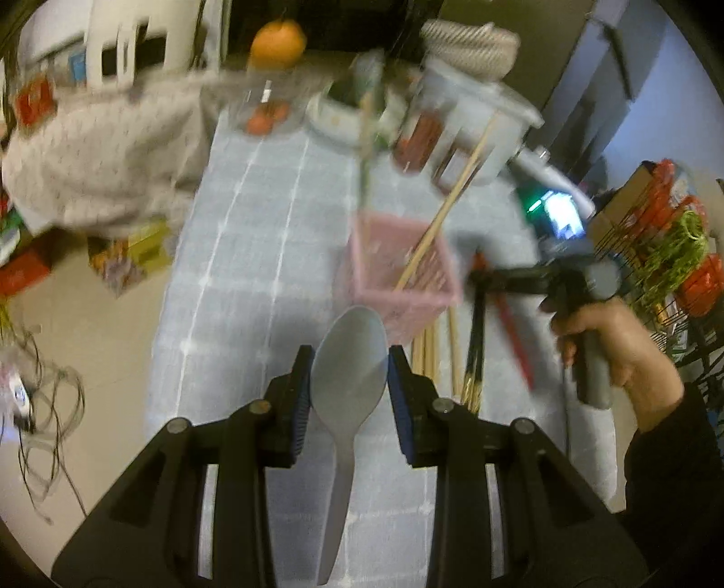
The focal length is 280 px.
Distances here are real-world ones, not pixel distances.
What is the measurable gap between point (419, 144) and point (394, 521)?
0.466m

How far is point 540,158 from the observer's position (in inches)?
15.16

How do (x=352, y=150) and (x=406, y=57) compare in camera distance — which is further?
(x=406, y=57)

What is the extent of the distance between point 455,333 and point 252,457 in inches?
10.25

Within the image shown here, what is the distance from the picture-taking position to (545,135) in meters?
0.461

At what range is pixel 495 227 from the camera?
402mm

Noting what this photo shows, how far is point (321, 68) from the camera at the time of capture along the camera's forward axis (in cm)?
42.5

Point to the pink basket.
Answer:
[403,272]

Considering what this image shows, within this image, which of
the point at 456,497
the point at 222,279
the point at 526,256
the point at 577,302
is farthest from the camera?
the point at 526,256

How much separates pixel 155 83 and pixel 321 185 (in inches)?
14.99

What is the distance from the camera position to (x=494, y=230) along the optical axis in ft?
1.309

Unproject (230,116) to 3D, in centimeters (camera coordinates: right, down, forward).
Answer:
(-20.0, -28.3, 37.3)

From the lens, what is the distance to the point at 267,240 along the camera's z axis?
0.288 m

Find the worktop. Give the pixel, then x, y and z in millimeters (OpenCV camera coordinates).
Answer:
[235,290], at (-109, 5, 251)

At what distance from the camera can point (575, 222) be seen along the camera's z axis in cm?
19.2

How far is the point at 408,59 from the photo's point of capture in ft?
1.518

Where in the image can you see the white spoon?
(349, 380)

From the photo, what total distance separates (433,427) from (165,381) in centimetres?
22.0

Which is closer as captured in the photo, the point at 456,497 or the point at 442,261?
the point at 456,497

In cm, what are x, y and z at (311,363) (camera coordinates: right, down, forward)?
(-1.6, 3.3, 11.2)
